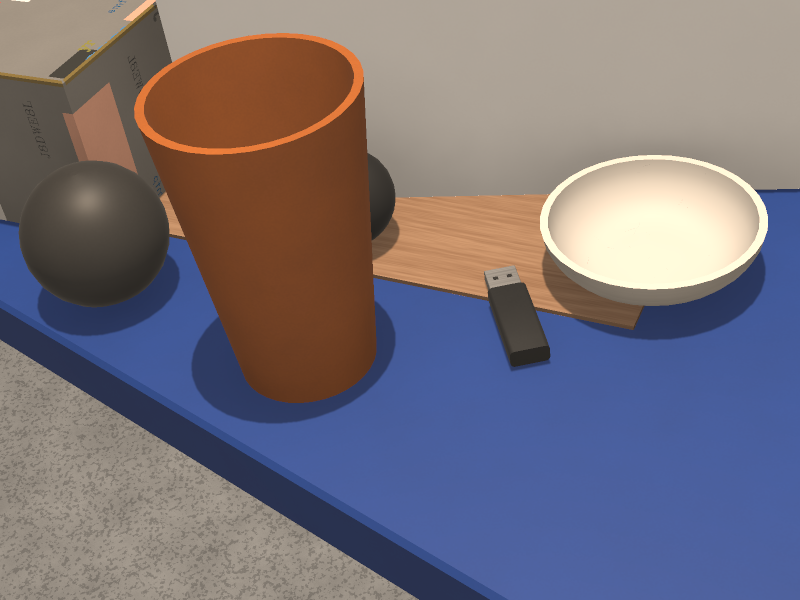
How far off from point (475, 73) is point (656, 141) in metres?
0.077

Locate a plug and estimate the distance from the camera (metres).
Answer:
[516,317], 0.435 metres

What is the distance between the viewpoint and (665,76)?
0.459 m

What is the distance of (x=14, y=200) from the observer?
52.2 centimetres

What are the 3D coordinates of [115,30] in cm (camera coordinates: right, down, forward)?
(-11.5, -10.9, 49.0)

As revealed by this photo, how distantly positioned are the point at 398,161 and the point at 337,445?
141mm

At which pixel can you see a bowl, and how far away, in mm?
(653, 229), 469 mm

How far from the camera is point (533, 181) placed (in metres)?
0.498

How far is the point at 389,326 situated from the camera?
45.3cm

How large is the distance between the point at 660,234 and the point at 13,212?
10.82 inches

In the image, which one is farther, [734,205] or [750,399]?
[734,205]

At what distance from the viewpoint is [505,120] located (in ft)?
1.579

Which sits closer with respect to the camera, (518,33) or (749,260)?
(749,260)

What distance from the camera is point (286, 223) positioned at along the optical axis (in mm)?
368

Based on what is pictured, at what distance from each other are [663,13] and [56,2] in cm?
25.4

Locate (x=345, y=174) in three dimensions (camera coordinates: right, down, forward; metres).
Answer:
(-0.017, -0.038, 0.372)

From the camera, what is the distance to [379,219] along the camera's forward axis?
471 mm

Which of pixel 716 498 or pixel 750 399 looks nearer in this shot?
pixel 716 498

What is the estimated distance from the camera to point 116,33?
487mm
